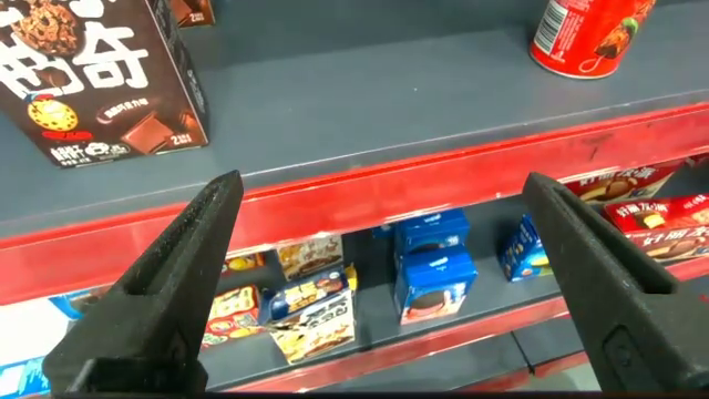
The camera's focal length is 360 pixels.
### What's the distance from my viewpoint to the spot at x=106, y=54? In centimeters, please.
about 18.2 cm

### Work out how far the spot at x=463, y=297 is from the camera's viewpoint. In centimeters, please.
about 52.4 cm

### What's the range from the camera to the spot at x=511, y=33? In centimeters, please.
about 31.7 cm

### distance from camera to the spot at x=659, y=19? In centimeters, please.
about 33.5 cm

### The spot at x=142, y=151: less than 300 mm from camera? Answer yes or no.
yes

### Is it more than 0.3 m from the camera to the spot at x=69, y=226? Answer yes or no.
no

